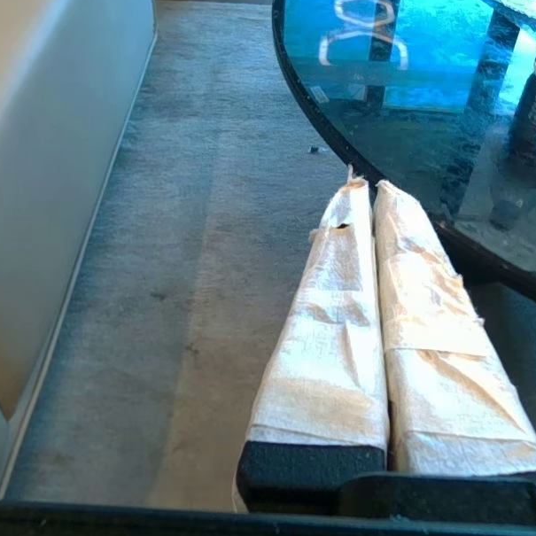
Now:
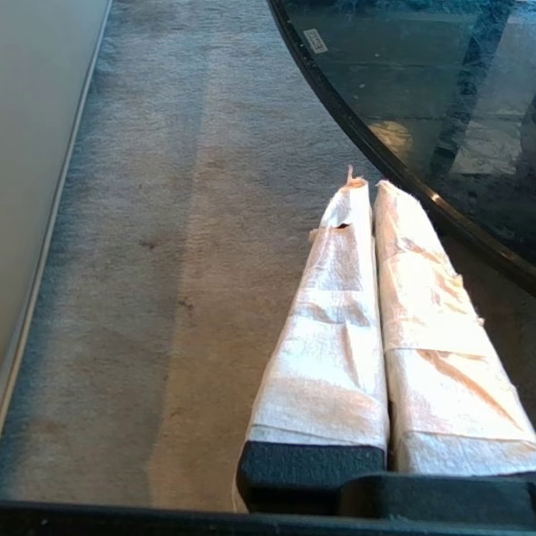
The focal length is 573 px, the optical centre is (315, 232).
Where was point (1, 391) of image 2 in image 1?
[25, 403]
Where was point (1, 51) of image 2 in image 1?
[59, 107]
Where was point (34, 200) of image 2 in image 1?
[69, 236]
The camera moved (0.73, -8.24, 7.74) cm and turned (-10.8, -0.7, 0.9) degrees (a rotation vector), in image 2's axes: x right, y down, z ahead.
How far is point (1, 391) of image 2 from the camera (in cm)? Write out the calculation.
Match in image 1: (25, 403)
Lens distortion: small
With the camera's turn undone = (25, 403) rotated by (10.8, 0.7, -0.9) degrees = (46, 294)
Parallax in y = 294 - 391 = -97 px
Pixels from centre = 294 - 232 = 62 px
Depth = (focal length · move down - pixels from centre · move ahead) / parallax = (573 · (-8.24) - 62 · 7.74) / (-97) = (-4721.52 - 479.88) / (-97) = -5201.4 / (-97) = 53.6 cm
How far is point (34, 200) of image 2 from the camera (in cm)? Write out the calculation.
Match in image 1: (69, 236)
Lens distortion: small
With the camera's turn undone = (69, 236) rotated by (10.8, 0.7, -0.9) degrees = (73, 131)
Parallax in y = 131 - 200 = -69 px
Pixels from centre = 131 - 232 = -101 px
Depth = (focal length · move down - pixels from centre · move ahead) / parallax = (573 · (-8.24) - (-101) · 7.74) / (-69) = (-4721.52 - (-781.74)) / (-69) = -3939.78 / (-69) = 57.1 cm
